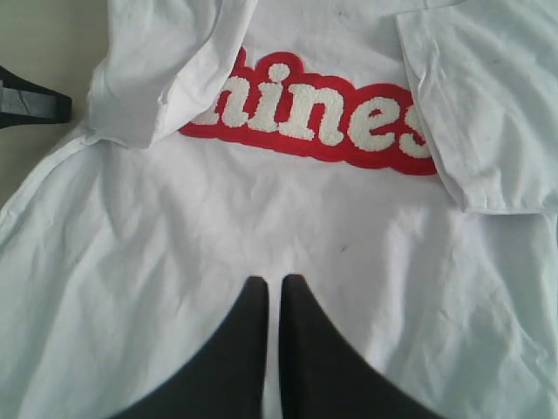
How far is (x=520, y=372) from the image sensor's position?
0.241 metres

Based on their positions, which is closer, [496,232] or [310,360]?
[310,360]

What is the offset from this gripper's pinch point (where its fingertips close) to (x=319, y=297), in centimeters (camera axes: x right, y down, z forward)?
(2.8, 3.5, 15.9)

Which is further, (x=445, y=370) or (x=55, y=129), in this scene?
(x=55, y=129)

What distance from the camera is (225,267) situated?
11.74 inches

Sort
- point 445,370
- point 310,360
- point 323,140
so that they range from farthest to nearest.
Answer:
point 323,140
point 445,370
point 310,360

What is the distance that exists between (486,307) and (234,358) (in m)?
0.226

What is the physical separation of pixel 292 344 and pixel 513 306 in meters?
0.220

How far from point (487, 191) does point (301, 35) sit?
0.611 ft

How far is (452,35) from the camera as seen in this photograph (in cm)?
31.6

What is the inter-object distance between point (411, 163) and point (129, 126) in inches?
8.67

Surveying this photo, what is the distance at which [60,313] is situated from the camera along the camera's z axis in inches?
12.29

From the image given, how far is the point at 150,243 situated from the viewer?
1.034ft

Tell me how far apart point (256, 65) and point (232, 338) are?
0.296 m

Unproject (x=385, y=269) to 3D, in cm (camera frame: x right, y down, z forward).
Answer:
(7.0, 4.8, 27.6)

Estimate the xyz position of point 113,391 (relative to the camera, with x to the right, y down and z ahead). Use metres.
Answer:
(-0.107, 0.129, 0.285)

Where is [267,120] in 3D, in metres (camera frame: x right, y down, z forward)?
(-0.007, -0.057, 0.329)

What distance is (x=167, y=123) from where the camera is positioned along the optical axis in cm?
33.7

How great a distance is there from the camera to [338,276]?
28.1 cm

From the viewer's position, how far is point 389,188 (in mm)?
293

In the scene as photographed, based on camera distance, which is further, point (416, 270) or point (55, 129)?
point (55, 129)

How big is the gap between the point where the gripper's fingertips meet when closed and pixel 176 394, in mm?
58

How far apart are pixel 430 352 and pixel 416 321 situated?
0.060ft

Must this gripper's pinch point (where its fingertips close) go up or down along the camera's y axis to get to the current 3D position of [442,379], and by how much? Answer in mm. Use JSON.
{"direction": "down", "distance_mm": 74}

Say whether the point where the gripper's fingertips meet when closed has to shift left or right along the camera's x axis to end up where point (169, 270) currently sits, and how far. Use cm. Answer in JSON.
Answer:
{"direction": "left", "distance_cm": 7.5}

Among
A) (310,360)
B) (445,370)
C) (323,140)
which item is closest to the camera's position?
(310,360)

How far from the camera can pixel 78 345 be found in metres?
0.301
